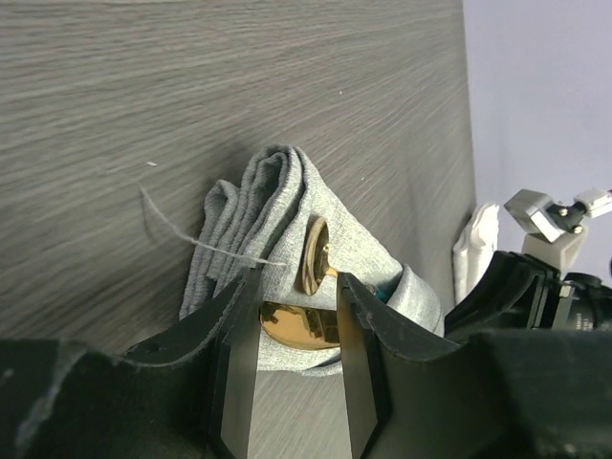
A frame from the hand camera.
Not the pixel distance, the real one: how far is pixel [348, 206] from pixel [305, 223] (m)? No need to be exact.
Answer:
0.09
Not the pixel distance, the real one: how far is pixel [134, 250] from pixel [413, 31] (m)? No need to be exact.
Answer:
0.36
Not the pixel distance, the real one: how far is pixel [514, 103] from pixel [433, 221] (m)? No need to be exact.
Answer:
0.31
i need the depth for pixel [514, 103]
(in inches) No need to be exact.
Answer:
24
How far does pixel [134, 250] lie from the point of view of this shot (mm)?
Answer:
132
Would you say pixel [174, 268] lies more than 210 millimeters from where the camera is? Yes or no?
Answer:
no
